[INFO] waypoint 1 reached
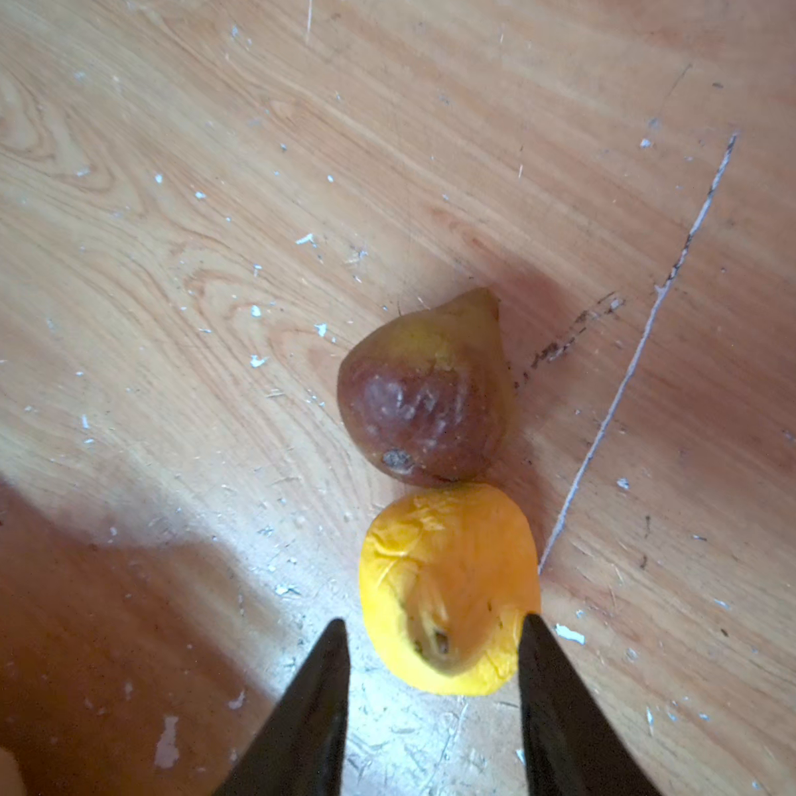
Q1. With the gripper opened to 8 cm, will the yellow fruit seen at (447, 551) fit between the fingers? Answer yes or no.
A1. Yes

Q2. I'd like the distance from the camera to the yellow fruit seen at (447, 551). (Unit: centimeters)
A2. 12.1 cm

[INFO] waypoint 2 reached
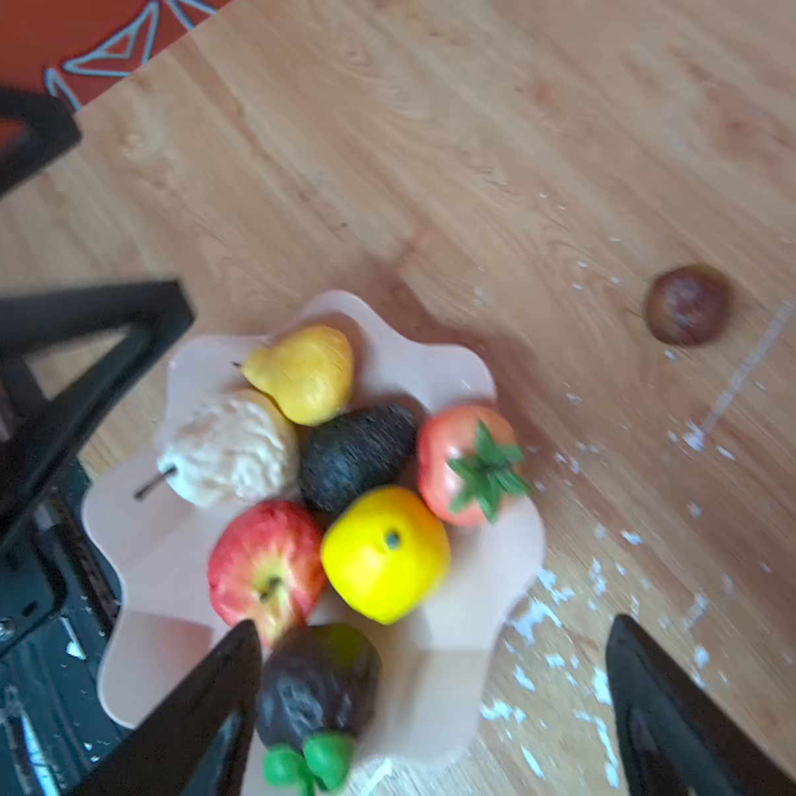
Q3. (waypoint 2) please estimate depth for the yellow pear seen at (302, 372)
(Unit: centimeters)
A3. 24.7 cm

